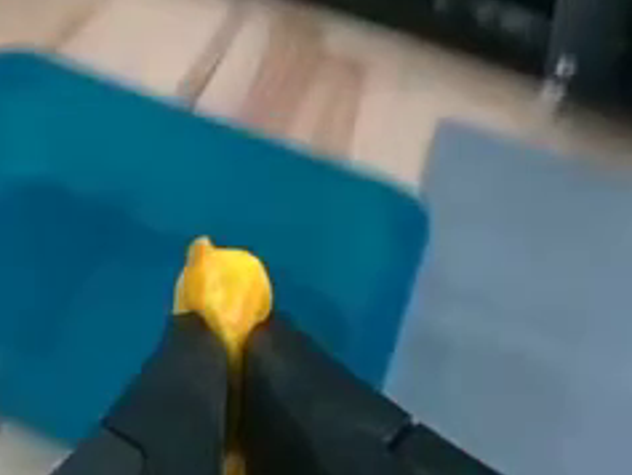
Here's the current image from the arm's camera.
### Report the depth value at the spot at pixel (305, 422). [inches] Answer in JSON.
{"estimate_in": 3.0}

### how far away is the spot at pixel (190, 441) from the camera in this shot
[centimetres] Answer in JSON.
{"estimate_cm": 7.1}

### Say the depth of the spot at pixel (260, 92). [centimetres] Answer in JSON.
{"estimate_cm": 43.9}

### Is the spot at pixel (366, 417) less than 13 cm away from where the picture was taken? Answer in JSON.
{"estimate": true}

